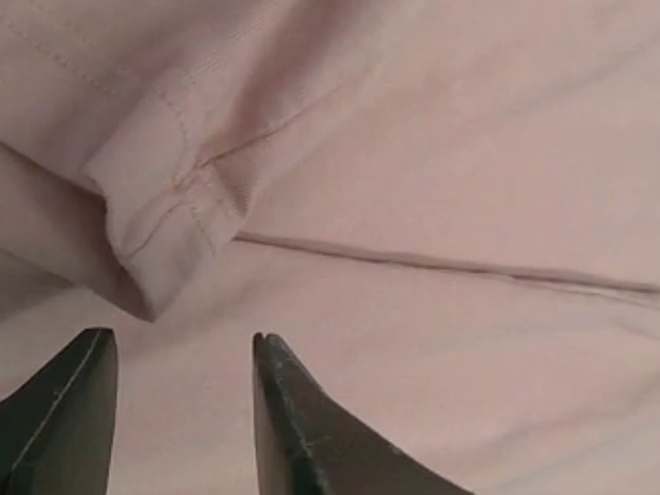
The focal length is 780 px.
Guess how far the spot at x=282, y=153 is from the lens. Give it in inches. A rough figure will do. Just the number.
7
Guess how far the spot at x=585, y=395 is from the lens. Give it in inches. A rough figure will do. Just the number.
12
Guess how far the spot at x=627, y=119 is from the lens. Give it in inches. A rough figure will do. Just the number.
10
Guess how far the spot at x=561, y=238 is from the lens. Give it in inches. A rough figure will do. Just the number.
10
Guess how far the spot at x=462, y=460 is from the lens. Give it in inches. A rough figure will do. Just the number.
11
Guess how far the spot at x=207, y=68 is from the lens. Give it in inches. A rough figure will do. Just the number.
6
